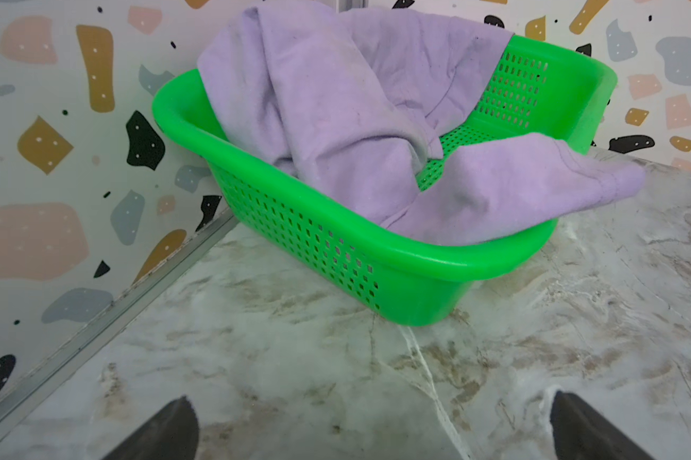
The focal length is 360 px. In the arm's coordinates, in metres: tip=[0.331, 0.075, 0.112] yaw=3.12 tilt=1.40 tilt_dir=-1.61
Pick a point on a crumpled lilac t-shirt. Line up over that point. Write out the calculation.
Crumpled lilac t-shirt: at (357, 113)
Where the gripper would land: below the picture
Offset right in the picture: about -0.009 m
Offset up in the picture: about 0.198 m
Picture right, in the arm's axes = (cos(yaw), sin(yaw)) = (cos(3.12), sin(3.12)) = (-1.000, 0.022)
Picture up, in the arm's axes = (-sin(yaw), cos(yaw)) = (-0.022, -1.000)
Move = offset right * picture right + offset up * picture up = -0.009 * (-1.000, 0.022) + 0.198 * (-0.022, -1.000) = (0.005, -0.198) m
New position = tip + move = (0.331, 0.075) + (0.005, -0.198) = (0.336, -0.123) m
Distance to move = sqrt(0.005^2 + (-0.198)^2) = 0.198 m
Lined up before the move (within 0.02 m)? 0.198 >= 0.02, so no
